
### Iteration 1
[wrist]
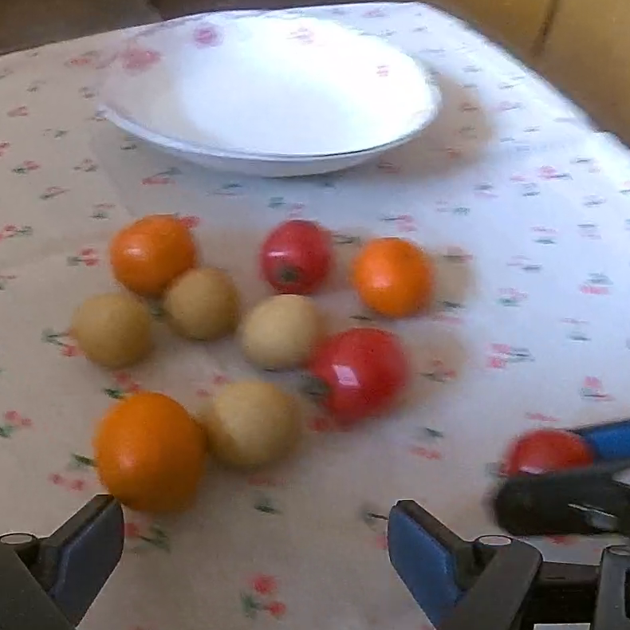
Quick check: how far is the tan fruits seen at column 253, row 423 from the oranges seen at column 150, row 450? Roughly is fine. 3 centimetres.

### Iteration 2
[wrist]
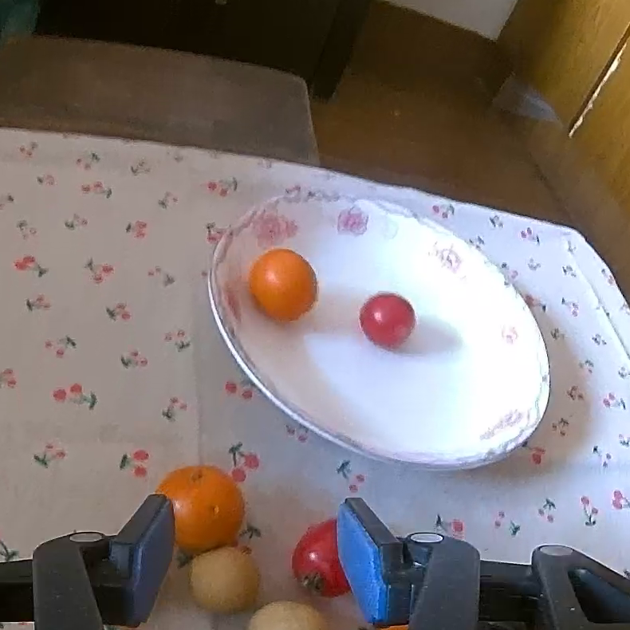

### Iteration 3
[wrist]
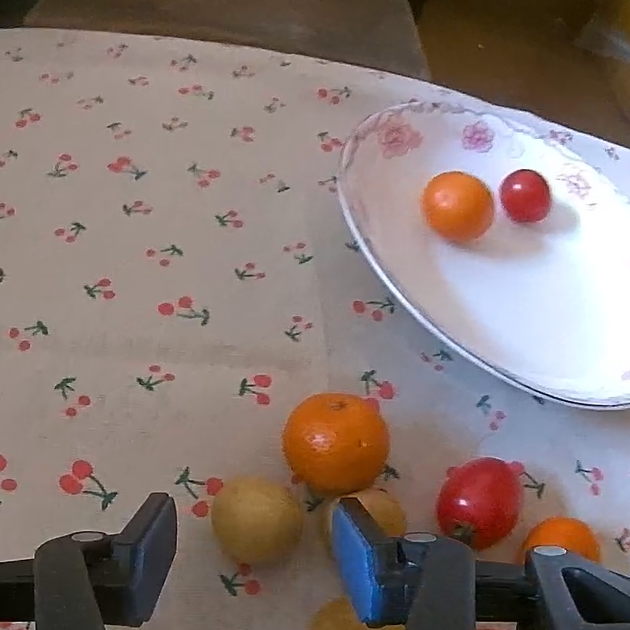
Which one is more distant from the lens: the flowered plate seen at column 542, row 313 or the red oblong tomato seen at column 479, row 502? The flowered plate.
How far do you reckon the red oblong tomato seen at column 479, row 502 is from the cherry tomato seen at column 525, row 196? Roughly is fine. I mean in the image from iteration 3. 17 centimetres.

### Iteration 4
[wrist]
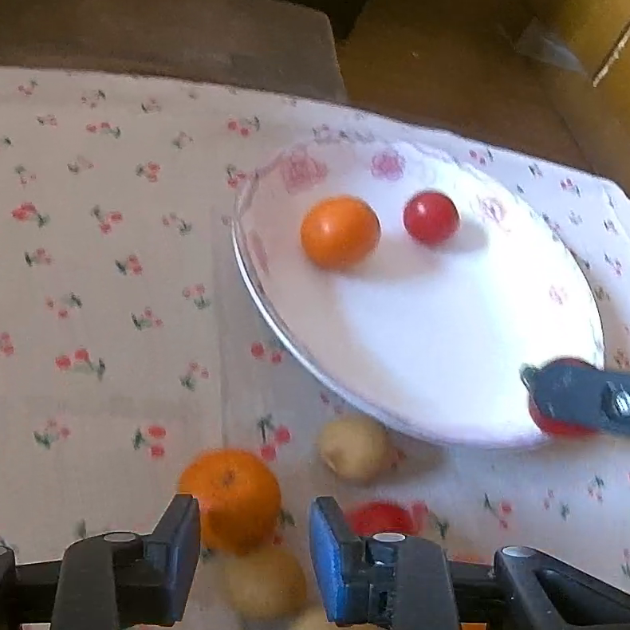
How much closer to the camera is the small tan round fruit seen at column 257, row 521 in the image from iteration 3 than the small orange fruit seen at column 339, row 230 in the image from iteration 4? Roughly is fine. 9 centimetres.
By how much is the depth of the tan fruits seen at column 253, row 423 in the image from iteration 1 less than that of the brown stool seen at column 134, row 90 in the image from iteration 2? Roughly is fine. 25 centimetres.
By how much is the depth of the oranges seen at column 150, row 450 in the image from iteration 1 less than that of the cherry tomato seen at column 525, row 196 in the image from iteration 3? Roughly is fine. 11 centimetres.
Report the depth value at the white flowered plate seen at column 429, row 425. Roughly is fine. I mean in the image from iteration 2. 29 centimetres.
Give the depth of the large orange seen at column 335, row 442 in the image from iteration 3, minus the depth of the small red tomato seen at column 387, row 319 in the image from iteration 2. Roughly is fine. -12 centimetres.
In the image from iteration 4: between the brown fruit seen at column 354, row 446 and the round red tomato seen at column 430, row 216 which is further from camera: The round red tomato.
